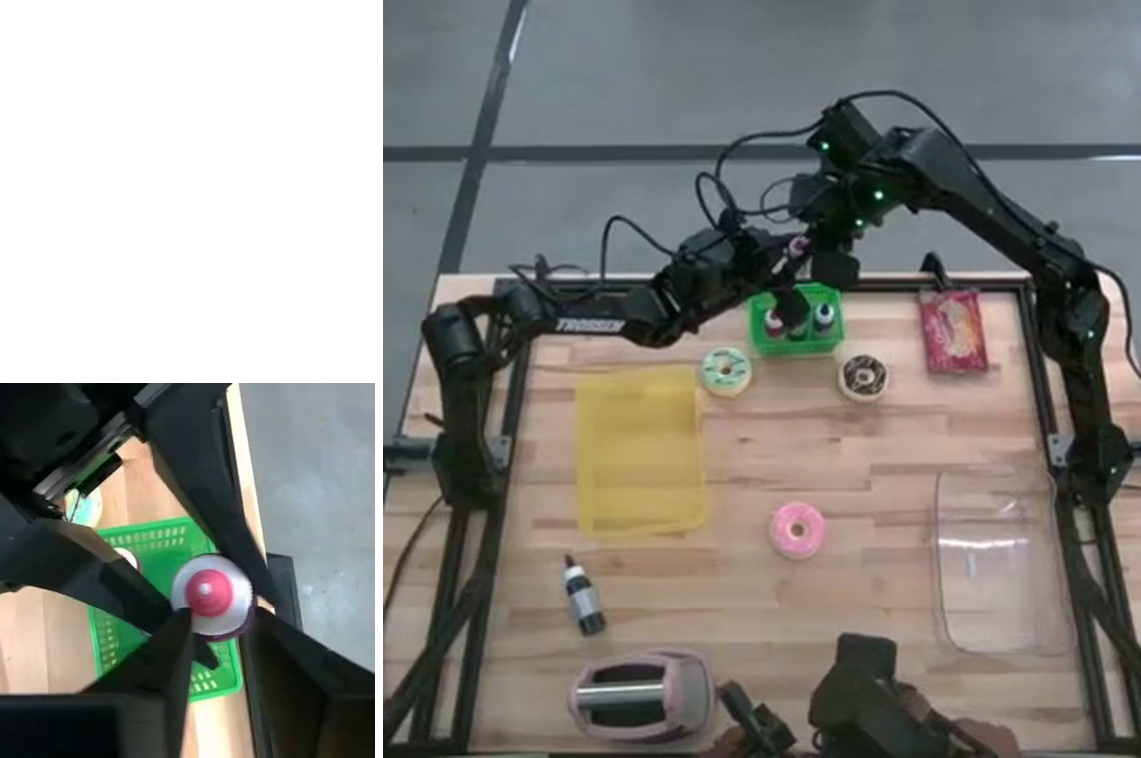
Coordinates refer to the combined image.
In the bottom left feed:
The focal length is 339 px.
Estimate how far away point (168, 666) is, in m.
0.067
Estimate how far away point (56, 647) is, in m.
0.313
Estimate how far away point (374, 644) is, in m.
1.232
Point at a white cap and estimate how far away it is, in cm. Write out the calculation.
Pixel: (229, 622)
Edges: (185, 564), (242, 630)
Span in pixels = √((242 - 185)² + (630 - 564)²) = 87 px
Real span ≈ 2.8 cm
Depth = focal length · real span / span in pixels = 339 · 2.8 / 87 = 10.9 cm
